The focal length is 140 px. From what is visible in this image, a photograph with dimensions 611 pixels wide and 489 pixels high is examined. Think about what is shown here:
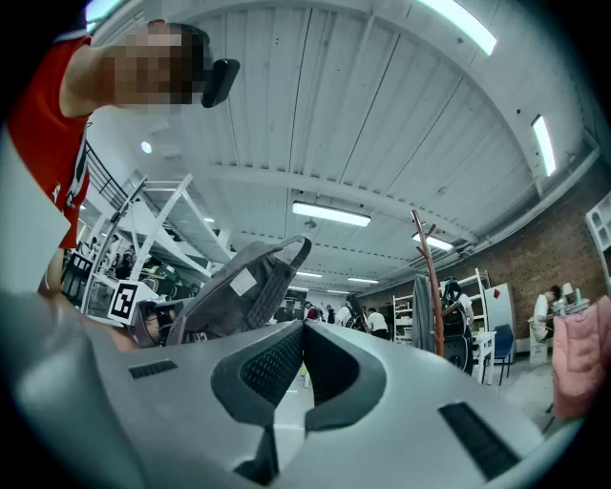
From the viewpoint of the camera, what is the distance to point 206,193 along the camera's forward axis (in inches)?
84.01

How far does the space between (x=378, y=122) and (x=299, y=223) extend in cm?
213.1

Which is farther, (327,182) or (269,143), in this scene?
(327,182)

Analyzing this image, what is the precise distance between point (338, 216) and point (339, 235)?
46.03 inches

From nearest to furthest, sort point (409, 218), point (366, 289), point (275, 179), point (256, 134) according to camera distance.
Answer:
point (256, 134) < point (275, 179) < point (409, 218) < point (366, 289)

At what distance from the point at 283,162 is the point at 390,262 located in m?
3.80

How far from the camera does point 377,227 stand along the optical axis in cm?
269.8

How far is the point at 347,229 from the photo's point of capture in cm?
289.0

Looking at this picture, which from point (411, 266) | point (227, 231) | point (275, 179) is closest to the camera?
point (275, 179)

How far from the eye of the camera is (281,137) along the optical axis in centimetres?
140.7

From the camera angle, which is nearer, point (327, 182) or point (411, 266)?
point (327, 182)

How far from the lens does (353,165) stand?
5.379ft

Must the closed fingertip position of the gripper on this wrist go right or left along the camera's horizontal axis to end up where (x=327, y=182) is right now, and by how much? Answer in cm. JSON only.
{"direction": "right", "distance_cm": 30.1}

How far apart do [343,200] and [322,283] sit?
11.285 ft

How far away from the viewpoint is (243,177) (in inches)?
70.36

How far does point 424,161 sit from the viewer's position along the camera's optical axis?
1.35 meters

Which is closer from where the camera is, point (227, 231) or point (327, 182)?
point (327, 182)

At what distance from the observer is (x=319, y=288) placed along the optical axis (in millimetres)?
5070

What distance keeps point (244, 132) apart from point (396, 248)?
386.0 cm

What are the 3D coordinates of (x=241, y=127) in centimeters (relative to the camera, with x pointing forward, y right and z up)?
(129.6, -74.8, 135.5)

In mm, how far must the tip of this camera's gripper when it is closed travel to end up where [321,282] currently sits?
5009

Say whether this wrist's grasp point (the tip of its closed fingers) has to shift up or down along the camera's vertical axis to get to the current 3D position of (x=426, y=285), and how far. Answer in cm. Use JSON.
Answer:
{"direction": "down", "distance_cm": 12.8}

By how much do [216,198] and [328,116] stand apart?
7.309 feet

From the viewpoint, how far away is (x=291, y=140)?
1.45 m

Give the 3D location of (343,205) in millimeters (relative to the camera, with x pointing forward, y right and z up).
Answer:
(2301, 606, 663)

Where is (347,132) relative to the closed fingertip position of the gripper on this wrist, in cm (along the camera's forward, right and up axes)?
(118.2, 44.1, 127.4)

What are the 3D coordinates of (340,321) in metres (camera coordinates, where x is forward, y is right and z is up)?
(1.866, 0.473, -1.058)
